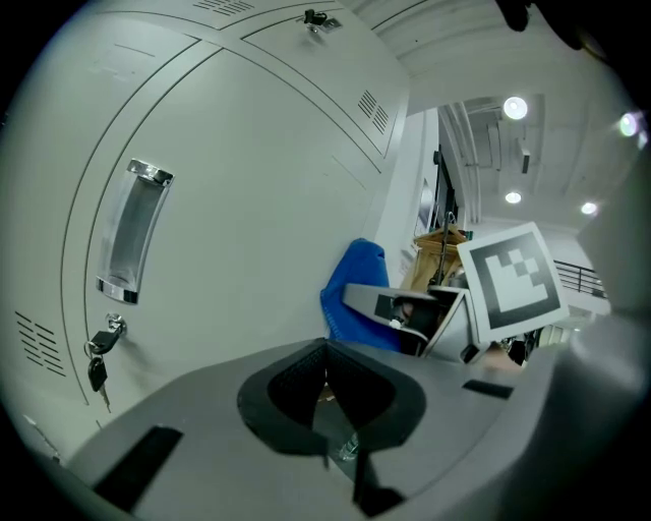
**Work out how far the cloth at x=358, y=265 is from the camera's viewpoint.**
I'd say 17.3 cm.

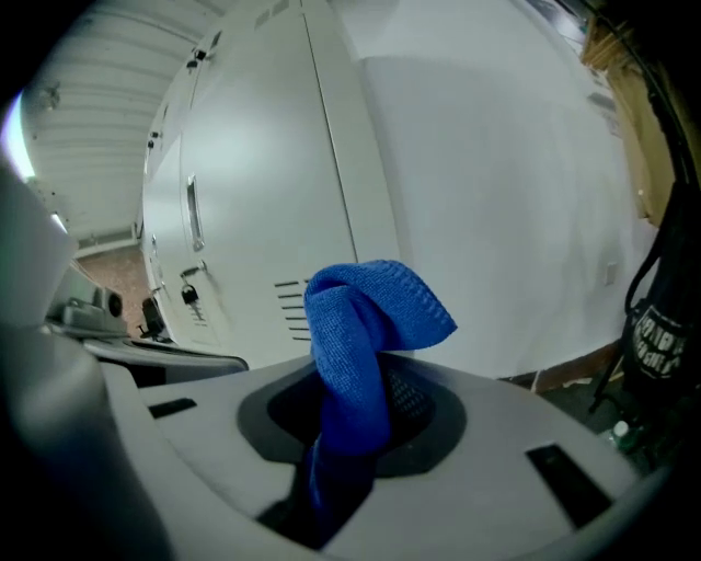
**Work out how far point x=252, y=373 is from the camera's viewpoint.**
I'd say 6.7 cm.

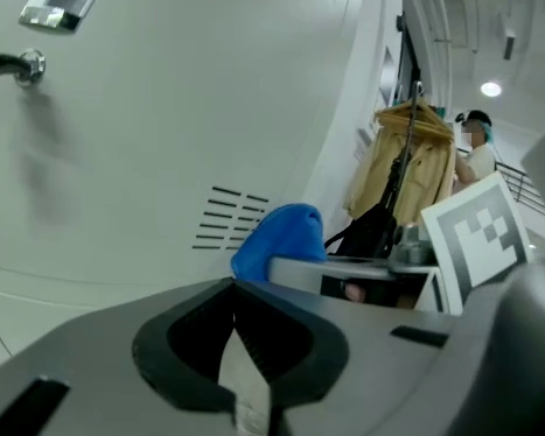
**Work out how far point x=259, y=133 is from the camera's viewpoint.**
I'd say 13.5 cm.

